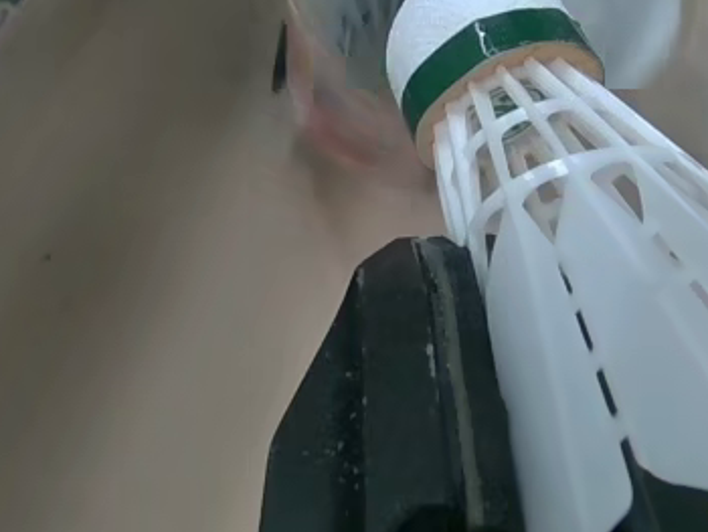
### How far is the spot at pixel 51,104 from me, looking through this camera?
It's roughly 25.1 centimeters from the lens.

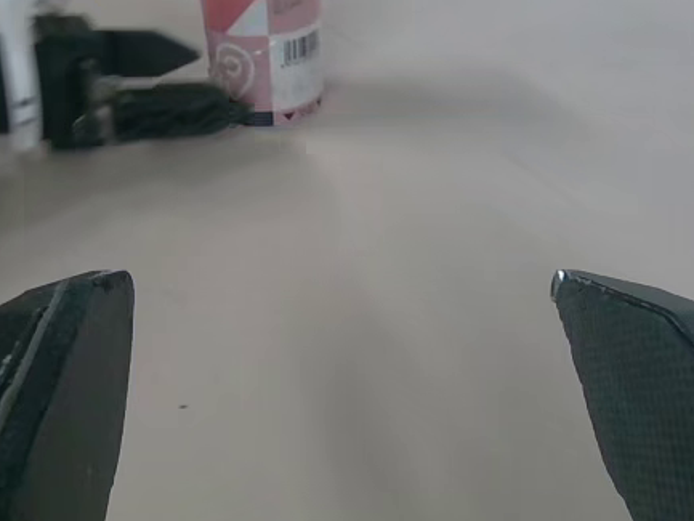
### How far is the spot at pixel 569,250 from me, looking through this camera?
It's roughly 25.3 centimeters from the lens.

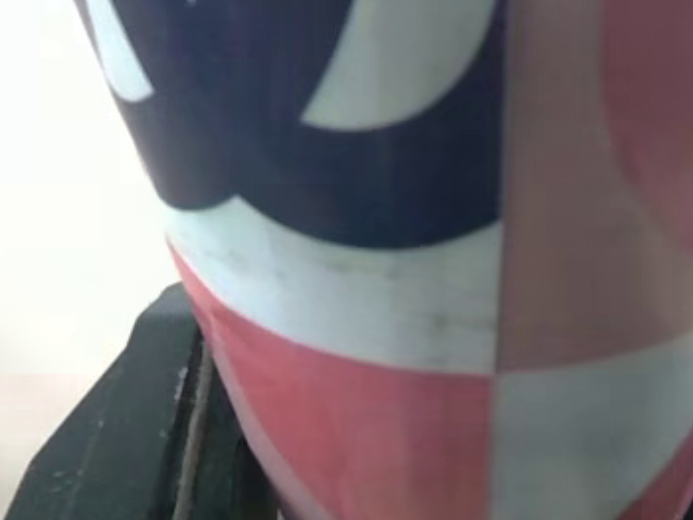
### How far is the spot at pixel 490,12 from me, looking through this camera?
It's roughly 3.8 centimeters from the lens.

